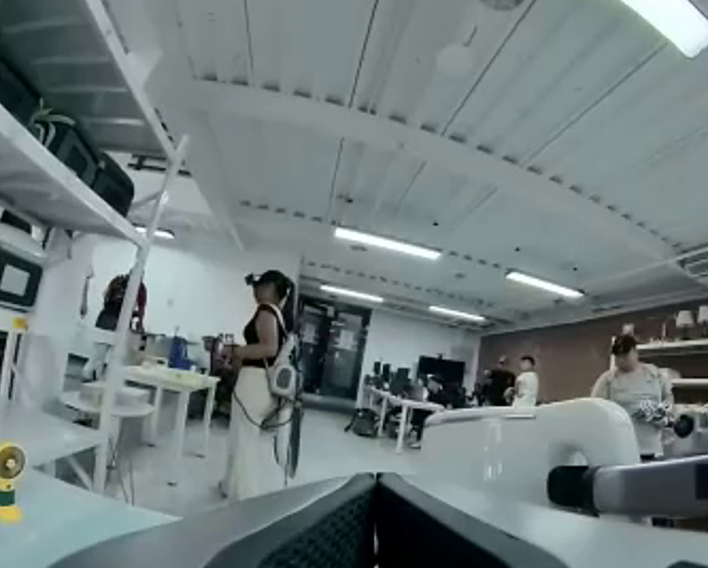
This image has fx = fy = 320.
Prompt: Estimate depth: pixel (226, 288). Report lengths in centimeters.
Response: ~472.6 centimeters

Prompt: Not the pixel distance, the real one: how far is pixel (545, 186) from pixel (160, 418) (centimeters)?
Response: ~430.0 centimeters

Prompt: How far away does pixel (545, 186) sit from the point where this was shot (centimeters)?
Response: ~247.6 centimeters

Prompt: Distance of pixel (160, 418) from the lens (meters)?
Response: ~2.884 meters

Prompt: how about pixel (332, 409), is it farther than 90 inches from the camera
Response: Yes

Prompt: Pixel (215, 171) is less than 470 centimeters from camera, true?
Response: Yes

